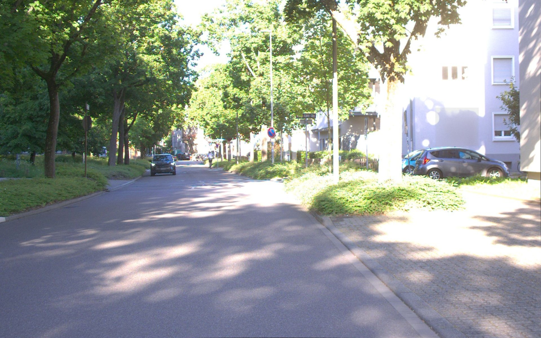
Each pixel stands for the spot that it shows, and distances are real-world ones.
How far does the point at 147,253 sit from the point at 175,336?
607 centimetres

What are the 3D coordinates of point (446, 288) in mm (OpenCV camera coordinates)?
(1879, 1294, 10210)

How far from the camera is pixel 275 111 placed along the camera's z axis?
57880mm

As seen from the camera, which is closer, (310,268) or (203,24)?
(310,268)

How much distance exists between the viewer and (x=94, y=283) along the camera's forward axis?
10859mm

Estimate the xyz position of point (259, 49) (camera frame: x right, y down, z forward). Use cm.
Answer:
(-69, -816, 6852)

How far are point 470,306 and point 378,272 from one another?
2.81 meters

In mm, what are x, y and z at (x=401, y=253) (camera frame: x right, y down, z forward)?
(1876, 1232, 13670)

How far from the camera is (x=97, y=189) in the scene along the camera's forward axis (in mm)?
34484

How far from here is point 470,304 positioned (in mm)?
9219

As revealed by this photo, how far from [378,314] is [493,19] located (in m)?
46.8

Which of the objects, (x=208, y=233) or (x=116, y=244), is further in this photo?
(x=208, y=233)

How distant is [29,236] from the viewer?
55.2 ft

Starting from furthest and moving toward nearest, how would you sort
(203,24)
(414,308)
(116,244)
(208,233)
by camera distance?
(203,24), (208,233), (116,244), (414,308)

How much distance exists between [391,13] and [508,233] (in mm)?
5902

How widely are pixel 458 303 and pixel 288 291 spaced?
181 centimetres

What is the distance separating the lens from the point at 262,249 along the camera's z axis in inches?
565

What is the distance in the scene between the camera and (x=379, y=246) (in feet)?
47.7

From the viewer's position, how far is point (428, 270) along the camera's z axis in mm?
11702

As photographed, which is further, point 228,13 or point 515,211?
point 228,13

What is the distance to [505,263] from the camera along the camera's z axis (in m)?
12.0

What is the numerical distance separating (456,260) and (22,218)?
1195cm

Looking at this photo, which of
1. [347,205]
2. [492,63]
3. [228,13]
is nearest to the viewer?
[347,205]
